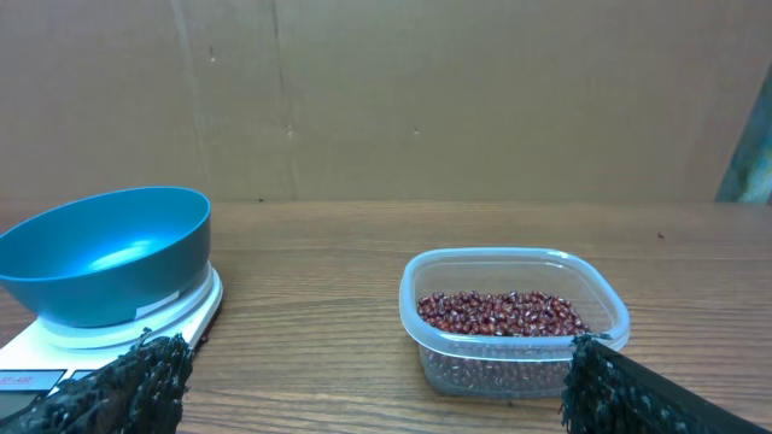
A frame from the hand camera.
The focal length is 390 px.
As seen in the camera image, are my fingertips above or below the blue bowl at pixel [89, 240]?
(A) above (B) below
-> B
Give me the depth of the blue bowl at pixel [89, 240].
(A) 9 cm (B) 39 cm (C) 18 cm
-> B
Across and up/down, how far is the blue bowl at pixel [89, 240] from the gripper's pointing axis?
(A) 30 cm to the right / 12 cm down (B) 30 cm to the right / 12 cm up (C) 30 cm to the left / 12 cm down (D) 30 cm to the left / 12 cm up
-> C
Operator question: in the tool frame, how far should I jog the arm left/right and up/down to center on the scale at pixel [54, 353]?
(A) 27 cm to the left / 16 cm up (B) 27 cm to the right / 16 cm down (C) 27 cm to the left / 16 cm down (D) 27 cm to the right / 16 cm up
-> C
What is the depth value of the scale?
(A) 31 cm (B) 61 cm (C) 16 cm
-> A
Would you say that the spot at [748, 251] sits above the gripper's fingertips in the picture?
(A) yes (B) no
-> A
